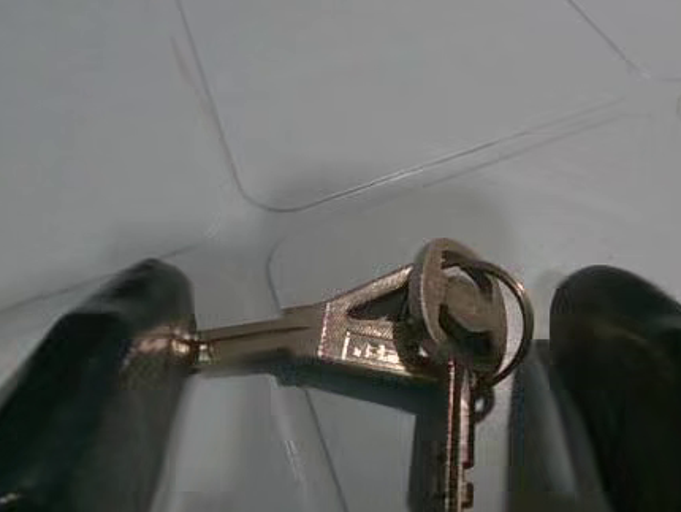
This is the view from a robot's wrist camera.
> Give the depth of the keys located at x=425, y=359 relative to the camera. (in inches)
It's 3.9 inches away.
> Give the depth of the point at x=67, y=422 relative to the camera. (in inches)
It's 2.4 inches away.
> Give the depth of the point at x=441, y=133 relative to the camera. (in inches)
It's 5.5 inches away.
> Give the depth of the point at x=100, y=305 relative to the camera. (in inches)
It's 3.2 inches away.
